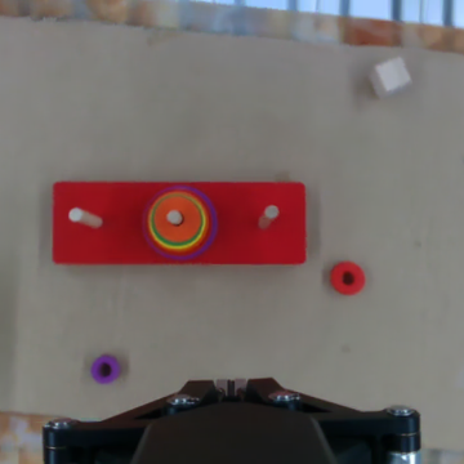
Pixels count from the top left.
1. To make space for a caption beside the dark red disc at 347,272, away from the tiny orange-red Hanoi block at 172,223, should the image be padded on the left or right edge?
Right
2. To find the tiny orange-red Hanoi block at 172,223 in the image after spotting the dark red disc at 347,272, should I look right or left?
Left
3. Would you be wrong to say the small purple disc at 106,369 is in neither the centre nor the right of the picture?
No
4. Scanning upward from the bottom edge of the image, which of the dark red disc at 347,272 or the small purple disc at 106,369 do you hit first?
The small purple disc
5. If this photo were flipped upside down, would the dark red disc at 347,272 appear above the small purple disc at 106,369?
No
